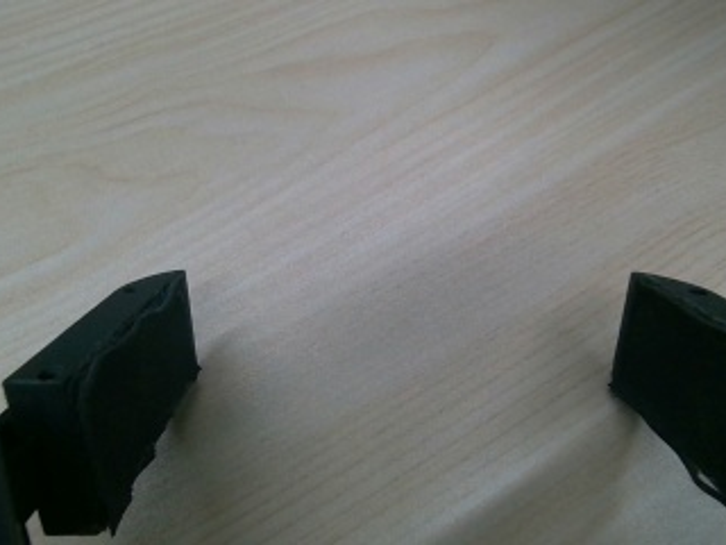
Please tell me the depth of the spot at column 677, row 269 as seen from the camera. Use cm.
11.2 centimeters
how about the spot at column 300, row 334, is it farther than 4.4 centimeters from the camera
yes
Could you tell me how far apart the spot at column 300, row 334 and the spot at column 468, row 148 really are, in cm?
6.5 centimeters
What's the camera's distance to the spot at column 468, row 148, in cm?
12.8 centimeters
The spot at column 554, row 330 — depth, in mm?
105 millimeters
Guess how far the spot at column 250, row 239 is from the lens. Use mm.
115 millimeters
